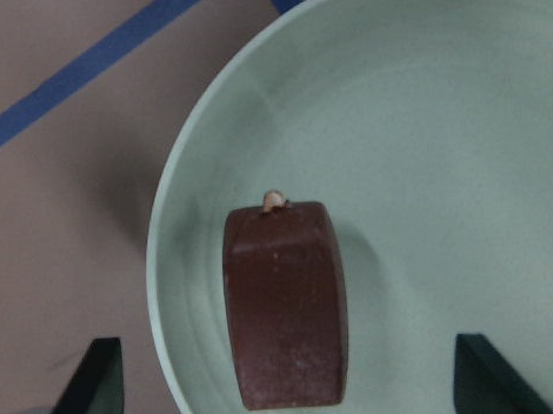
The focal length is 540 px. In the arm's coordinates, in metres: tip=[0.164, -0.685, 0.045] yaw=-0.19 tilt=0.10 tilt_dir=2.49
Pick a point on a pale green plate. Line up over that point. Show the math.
Pale green plate: at (431, 99)
Spot straight below the gripper: (284, 348)
Gap right in the image ≈ 0.051 m
Gap up in the image ≈ 0.074 m
Image right, in the arm's axes = (cos(yaw), sin(yaw)) = (cos(-0.19), sin(-0.19)) = (0.982, -0.189)
Image up, in the arm's axes = (-sin(yaw), cos(yaw)) = (0.189, 0.982)
Move = gap right × image right + gap up × image up = 0.051 × (0.982, -0.189) + 0.074 × (0.189, 0.982) = (0.064, 0.063) m
Target = tip + move = (0.164, -0.685) + (0.064, 0.063) = (0.228, -0.622) m
Length of the move = √(0.064² + 0.063²) = 0.090 m
Lined up to begin with (within 0.02 m)? 0.090 ≥ 0.02, so no
